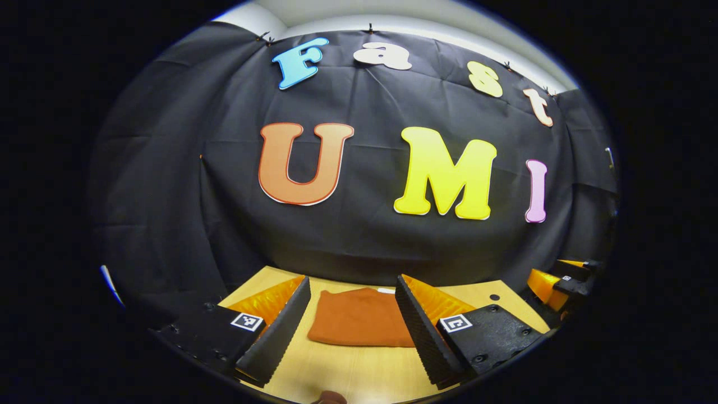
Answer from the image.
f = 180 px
The orange garment @ (359,318) closer than 8.6 inches to the lens?
no

What's the length of the vector from point (234,157) to point (330,102)?
Straight-line distance, point (234,157) to point (330,102): 14 inches.

how far away is point (242,210) from the camera in this shot
From where the picture was taken, point (242,210) is about 18 inches away.

Can you tell how far point (234,157) is from the camera?
The picture puts point (234,157) at a depth of 17 inches.

